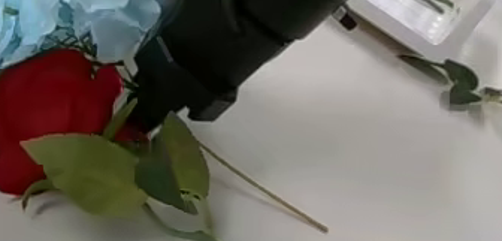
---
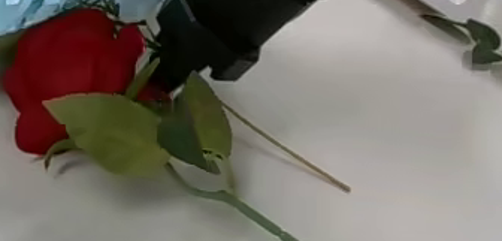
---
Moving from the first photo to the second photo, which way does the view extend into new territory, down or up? Down
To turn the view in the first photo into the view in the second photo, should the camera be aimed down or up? Down
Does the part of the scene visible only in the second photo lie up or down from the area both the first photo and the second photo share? Down
